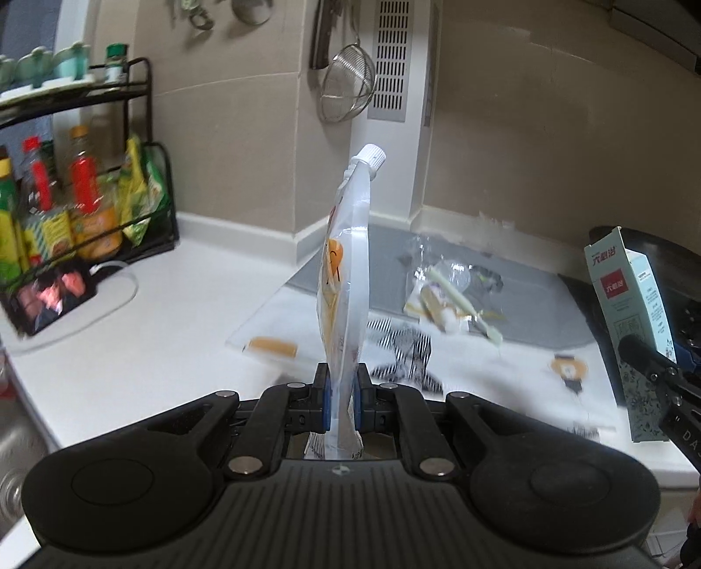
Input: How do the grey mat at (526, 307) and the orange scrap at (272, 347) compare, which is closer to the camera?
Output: The orange scrap, it seems.
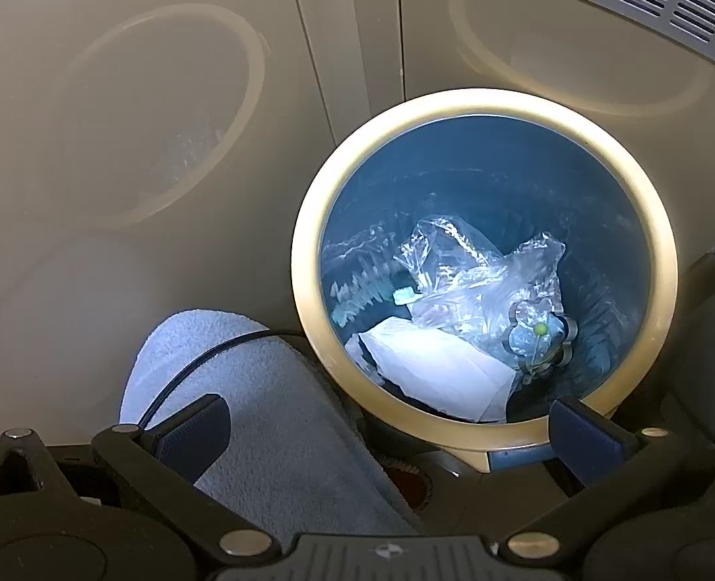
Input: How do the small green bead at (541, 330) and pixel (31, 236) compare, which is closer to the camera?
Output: Pixel (31, 236), it seems.
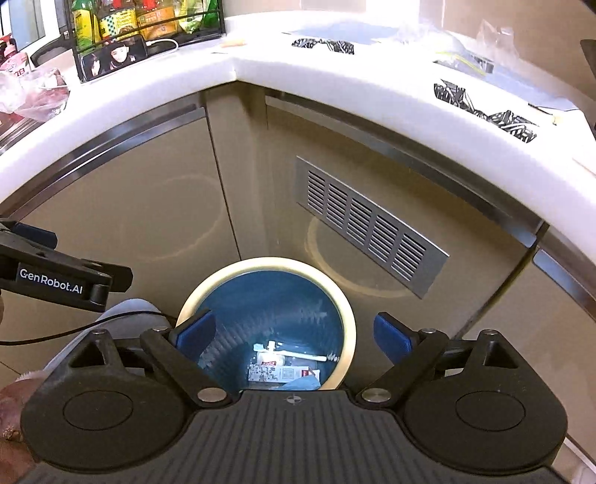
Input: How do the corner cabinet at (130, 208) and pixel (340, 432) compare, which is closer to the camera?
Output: Pixel (340, 432), it seems.
